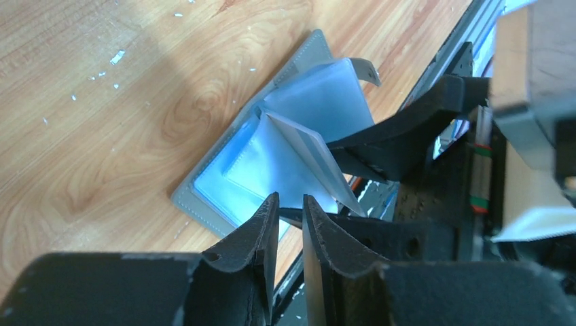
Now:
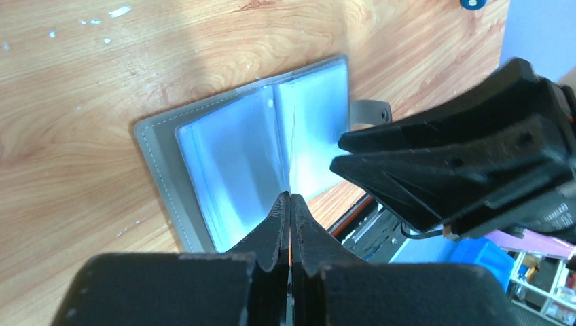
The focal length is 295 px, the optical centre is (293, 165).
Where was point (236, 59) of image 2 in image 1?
[227, 60]
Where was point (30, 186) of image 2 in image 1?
[100, 220]
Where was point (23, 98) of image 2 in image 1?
[71, 156]
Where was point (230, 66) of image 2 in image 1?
[223, 68]
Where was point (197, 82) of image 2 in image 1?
[199, 93]
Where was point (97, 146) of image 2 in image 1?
[137, 174]
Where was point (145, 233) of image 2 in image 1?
[195, 230]
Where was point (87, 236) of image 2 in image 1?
[153, 245]
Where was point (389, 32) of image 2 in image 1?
out of view
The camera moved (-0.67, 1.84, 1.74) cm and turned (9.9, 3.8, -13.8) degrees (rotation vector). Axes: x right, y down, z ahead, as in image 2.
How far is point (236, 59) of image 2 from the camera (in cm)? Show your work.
In image 1: (227, 60)
Lens distortion: small
Corrected for the turn = (227, 60) rotated by (-9.9, -3.8, 13.8) degrees = (230, 99)
Shift in y = 99 - 59 = 40 px
Pixels from centre = 99 - 165 = -66 px
Depth = (focal length * move down - pixels from centre * move ahead) / shift = (295 * 1.84 - (-66) * 1.74) / 40 = (542.8 - (-114.84)) / 40 = 657.64 / 40 = 16.4 cm
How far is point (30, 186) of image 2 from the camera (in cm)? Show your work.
In image 1: (100, 220)
Lens distortion: small
Corrected for the turn = (100, 220) rotated by (-9.9, -3.8, 13.8) degrees = (48, 223)
Shift in y = 223 - 186 = 37 px
Pixels from centre = 223 - 165 = 58 px
Depth = (focal length * move down - pixels from centre * move ahead) / shift = (295 * 1.84 - 58 * 1.74) / 37 = (542.8 - 100.92) / 37 = 441.88 / 37 = 11.9 cm
